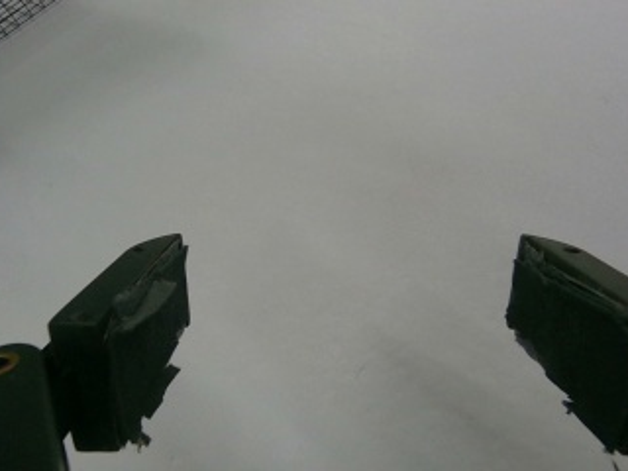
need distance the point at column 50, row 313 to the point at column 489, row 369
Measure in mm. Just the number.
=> 187
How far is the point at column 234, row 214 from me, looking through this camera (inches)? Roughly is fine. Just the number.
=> 8
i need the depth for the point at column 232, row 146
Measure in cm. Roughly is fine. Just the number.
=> 23
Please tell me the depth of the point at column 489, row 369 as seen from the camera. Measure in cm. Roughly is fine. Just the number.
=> 14
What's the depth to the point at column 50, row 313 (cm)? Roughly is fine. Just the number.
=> 19
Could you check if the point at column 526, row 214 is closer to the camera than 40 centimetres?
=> Yes.
